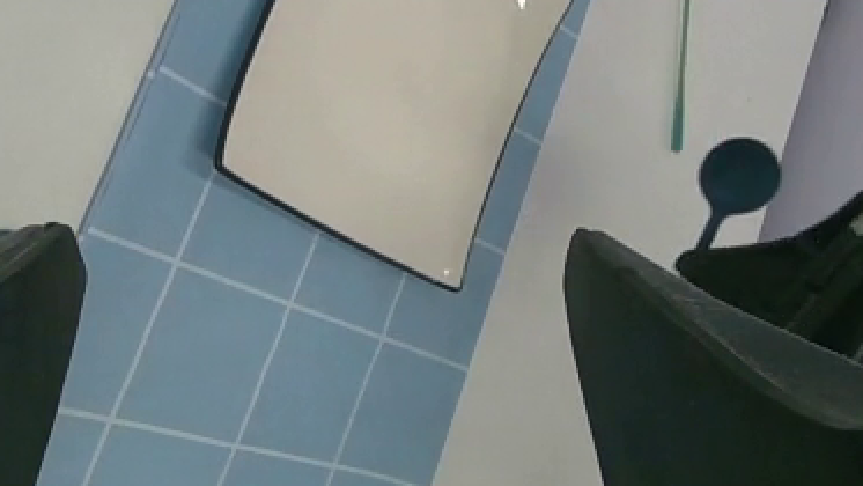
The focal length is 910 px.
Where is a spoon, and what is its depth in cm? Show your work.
Location: (736, 177)
Opposite edges: (705, 192), (774, 196)
Size in pixels = √((774 − 705)² + (196 − 192)²) = 69 px
Actual size ≈ 3.6 cm
Distance from the camera = focal length × actual size ÷ size in pixels = 910 × 3.6 ÷ 69 = 47.5 cm
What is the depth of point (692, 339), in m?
0.095
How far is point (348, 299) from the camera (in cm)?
53.5
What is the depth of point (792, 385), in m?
0.082
